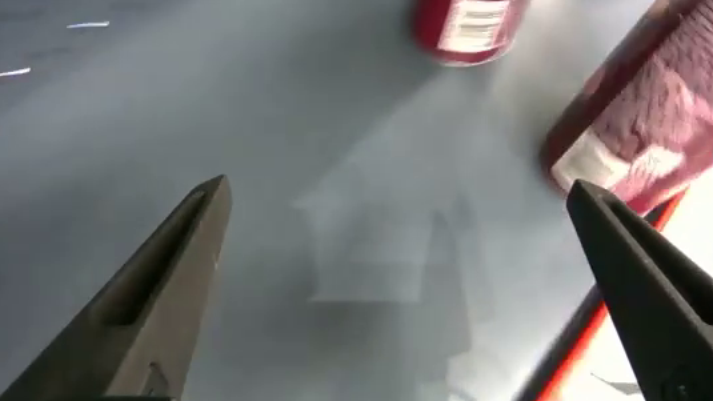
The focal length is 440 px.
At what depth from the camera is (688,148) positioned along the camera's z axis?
145 millimetres

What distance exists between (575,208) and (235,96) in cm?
18.8

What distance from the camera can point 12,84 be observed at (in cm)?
23.9

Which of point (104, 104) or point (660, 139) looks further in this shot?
point (104, 104)

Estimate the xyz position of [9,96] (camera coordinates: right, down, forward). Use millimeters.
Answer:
(-184, -55, 238)

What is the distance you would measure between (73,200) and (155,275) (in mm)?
160

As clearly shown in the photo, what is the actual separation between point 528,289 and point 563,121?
0.261ft

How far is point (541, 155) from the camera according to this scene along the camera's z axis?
0.228m

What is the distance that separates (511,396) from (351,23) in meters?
0.222

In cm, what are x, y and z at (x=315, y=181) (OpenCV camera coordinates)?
(-2.1, -0.9, 22.1)

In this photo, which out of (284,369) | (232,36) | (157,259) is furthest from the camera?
(232,36)

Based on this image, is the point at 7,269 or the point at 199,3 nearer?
the point at 7,269

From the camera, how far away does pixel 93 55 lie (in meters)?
0.255

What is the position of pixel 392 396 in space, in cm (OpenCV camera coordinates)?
(1.5, 8.1, 17.7)

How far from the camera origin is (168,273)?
0.085 meters

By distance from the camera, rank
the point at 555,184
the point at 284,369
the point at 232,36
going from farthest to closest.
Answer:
the point at 232,36, the point at 555,184, the point at 284,369

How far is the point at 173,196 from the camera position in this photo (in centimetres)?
21.7

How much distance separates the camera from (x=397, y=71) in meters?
0.254

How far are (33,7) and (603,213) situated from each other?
29.9 cm

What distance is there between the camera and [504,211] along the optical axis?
21.5cm

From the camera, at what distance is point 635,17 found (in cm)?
27.6

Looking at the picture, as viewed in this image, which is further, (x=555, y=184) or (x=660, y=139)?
(x=555, y=184)

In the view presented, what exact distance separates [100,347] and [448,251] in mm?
160
